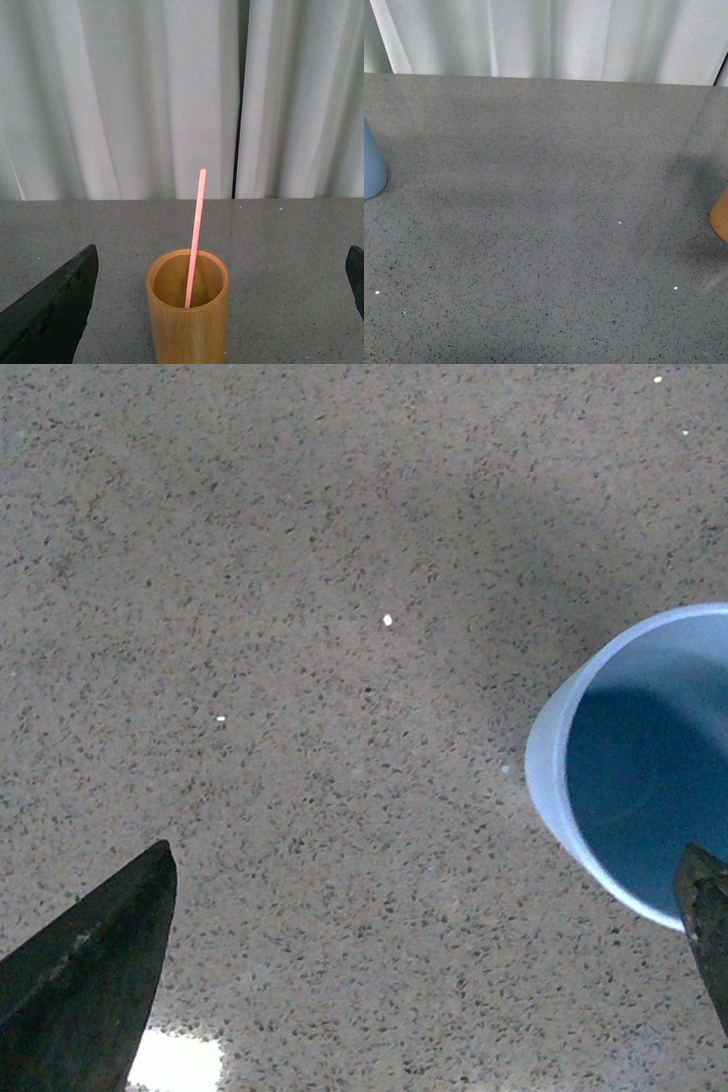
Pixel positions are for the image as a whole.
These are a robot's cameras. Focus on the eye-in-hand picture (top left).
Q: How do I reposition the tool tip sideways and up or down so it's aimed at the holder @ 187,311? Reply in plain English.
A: In the plane at right angles to the fingers, the tool must move to align with the holder @ 187,311 by 1.2 cm left and 15.8 cm down.
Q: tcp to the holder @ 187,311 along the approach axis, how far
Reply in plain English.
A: Ignoring sideways offset, the holder @ 187,311 is ahead of the fingertips along the approach axis by 9.8 cm.
